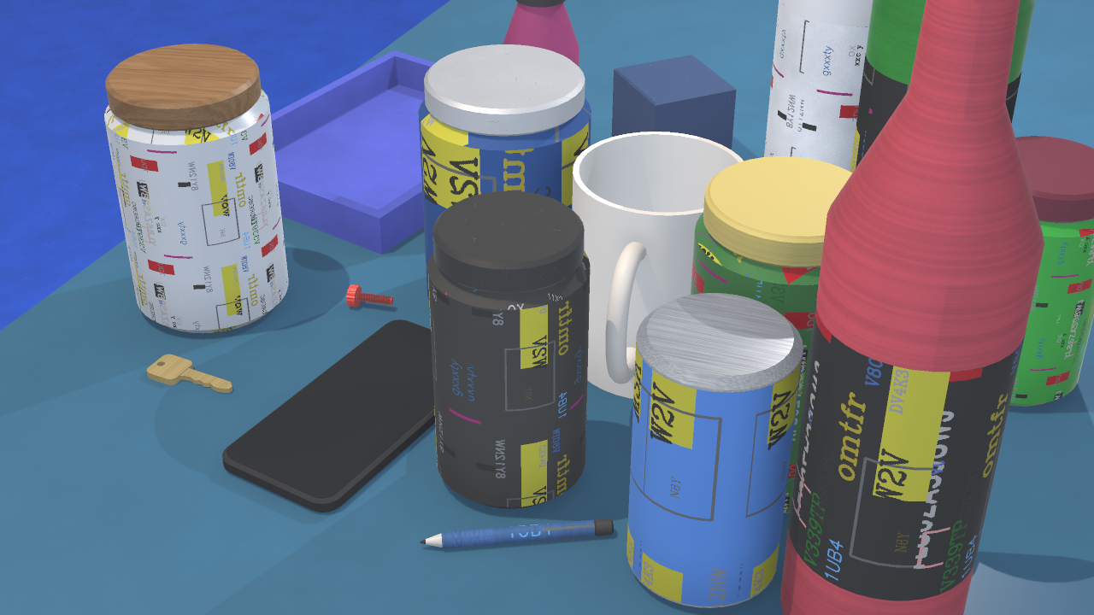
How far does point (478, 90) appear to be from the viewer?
29.30 inches

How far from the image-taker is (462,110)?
2.399ft

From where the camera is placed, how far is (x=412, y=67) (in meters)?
1.04

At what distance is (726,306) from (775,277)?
24mm

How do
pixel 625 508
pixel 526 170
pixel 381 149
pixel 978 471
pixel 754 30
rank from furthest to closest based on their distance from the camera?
pixel 754 30
pixel 381 149
pixel 526 170
pixel 625 508
pixel 978 471

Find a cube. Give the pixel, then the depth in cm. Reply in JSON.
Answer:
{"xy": [673, 100], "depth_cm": 91.6}

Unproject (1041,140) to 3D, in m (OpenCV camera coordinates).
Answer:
(0.242, -0.082, 0.729)

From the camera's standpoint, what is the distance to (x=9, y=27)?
9.176ft

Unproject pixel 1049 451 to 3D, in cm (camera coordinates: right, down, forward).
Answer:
(24.3, 7.0, 72.2)

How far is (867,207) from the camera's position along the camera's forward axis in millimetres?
512

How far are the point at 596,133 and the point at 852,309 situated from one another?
19.65 inches

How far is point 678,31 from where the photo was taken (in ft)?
3.77

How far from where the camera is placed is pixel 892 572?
0.57m

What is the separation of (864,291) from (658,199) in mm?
279

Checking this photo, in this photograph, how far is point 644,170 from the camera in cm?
77.6

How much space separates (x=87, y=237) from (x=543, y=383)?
165.9 centimetres

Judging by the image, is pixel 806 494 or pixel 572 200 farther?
pixel 572 200

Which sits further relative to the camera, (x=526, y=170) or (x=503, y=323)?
(x=526, y=170)
